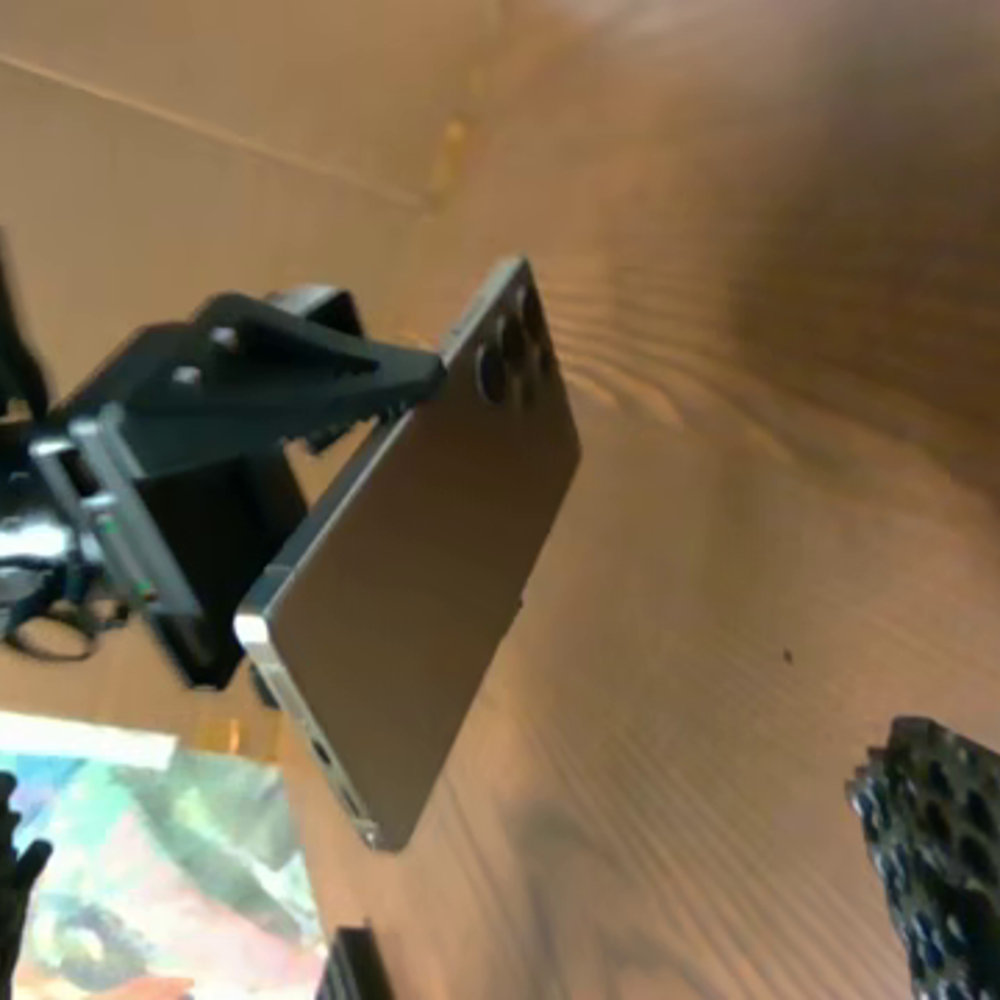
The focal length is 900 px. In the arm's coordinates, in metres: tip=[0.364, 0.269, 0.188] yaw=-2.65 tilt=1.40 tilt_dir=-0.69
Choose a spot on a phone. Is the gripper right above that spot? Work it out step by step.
Phone: pixel (376, 612)
Spot straight below the gripper: right of the picture
Offset right in the picture ~ -0.066 m
Offset up in the picture ~ 0.074 m
Picture right, in the arm's axes = (cos(yaw), sin(yaw)) = (cos(-2.65), sin(-2.65)) = (-0.882, -0.472)
Picture up, in the arm's axes = (-sin(yaw), cos(yaw)) = (0.472, -0.882)
Move = offset right * picture right + offset up * picture up = -0.066 * (-0.882, -0.472) + 0.074 * (0.472, -0.882) = (0.093, -0.034) m
Goal = tip + move = (0.364, 0.269) + (0.093, -0.034) = (0.457, 0.235) m
Distance to move = sqrt(0.093**2 + (-0.034)**2) = 0.099 m
Lined up (within 0.02 m)? 0.099 >= 0.02, so no
